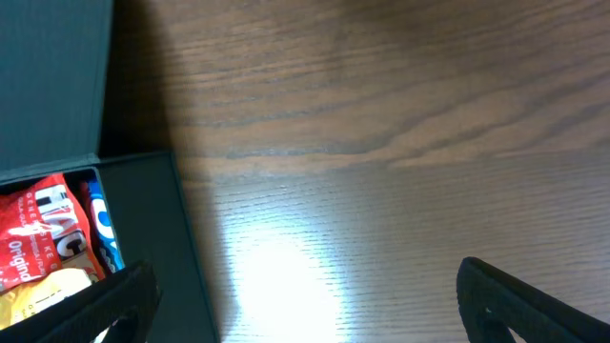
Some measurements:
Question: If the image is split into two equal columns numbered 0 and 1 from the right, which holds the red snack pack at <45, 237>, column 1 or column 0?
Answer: column 1

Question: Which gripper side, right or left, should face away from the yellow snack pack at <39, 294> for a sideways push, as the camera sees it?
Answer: right

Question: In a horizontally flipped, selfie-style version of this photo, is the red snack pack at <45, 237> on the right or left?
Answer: right

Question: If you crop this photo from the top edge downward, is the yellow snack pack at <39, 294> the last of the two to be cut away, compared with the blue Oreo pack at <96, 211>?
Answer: yes

